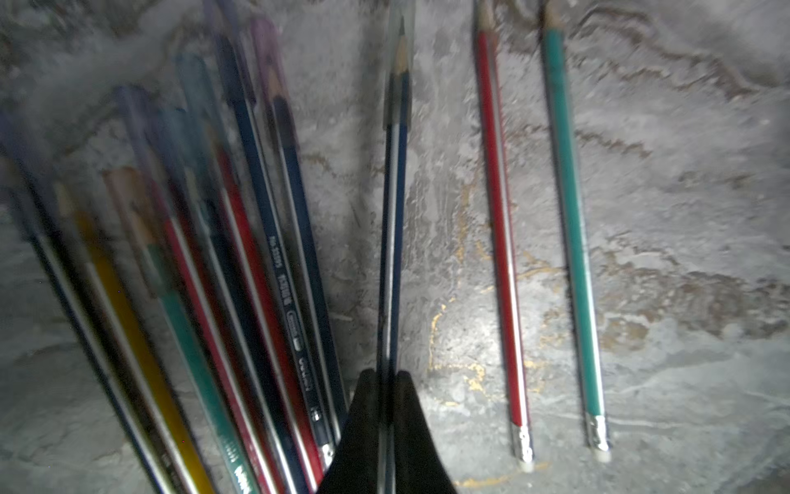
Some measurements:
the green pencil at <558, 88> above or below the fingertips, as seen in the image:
Above
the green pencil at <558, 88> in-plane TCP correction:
Right 3 inches; up 3 inches
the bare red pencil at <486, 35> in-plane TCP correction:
Right 2 inches; up 4 inches
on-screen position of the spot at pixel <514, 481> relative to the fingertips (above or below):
Below
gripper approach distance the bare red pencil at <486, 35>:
3 inches
